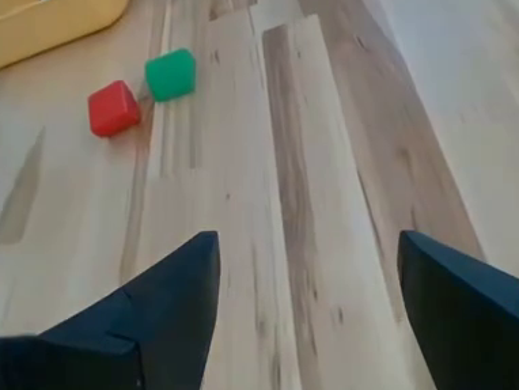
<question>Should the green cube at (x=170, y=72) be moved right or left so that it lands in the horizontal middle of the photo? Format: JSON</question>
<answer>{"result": "right"}</answer>
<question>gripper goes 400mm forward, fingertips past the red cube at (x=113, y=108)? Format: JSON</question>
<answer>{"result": true}</answer>
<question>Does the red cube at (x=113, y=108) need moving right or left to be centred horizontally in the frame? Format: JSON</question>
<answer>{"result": "right"}</answer>
